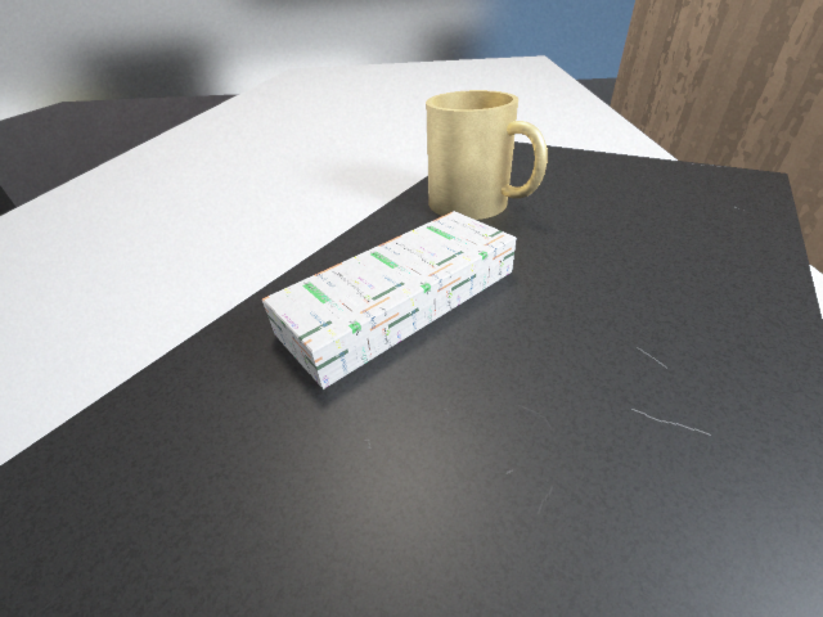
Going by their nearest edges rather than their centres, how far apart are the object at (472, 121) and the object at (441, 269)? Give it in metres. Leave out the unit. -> 0.04
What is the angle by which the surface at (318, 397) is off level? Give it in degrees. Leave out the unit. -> 0
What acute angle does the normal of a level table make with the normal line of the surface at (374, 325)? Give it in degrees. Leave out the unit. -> 89
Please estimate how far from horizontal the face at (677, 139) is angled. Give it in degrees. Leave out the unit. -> 90
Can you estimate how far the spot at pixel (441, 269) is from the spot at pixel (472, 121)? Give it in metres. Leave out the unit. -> 0.14
